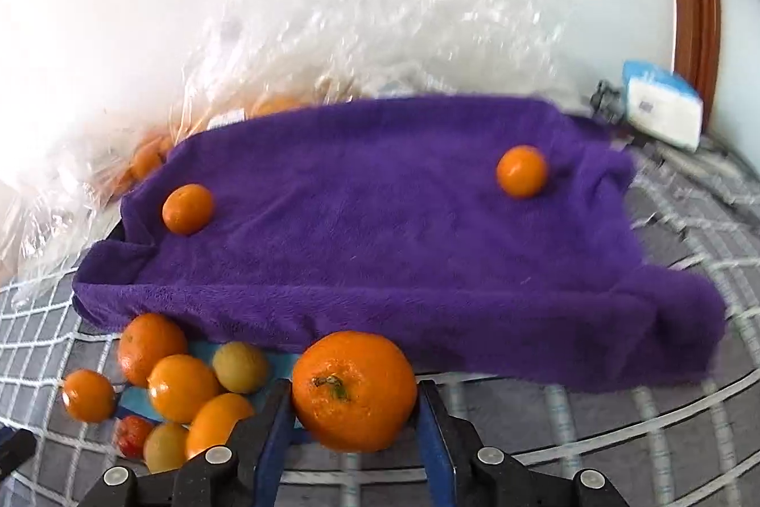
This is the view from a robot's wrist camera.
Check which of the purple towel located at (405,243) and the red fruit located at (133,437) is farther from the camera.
The farther one is the purple towel.

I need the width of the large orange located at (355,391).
3.9 centimetres wide.

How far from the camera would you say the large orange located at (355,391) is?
About 9.9 centimetres.

